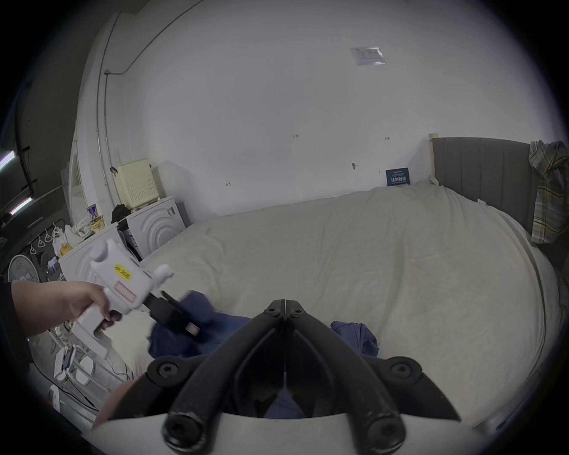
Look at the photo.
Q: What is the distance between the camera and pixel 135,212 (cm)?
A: 99.0 cm
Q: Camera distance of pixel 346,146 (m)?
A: 0.987 m
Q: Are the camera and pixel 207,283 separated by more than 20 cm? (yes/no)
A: Yes
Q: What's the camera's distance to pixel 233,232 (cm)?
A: 88.6 cm
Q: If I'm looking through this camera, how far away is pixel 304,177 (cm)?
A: 115.1 cm
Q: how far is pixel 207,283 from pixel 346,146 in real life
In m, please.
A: 1.094 m
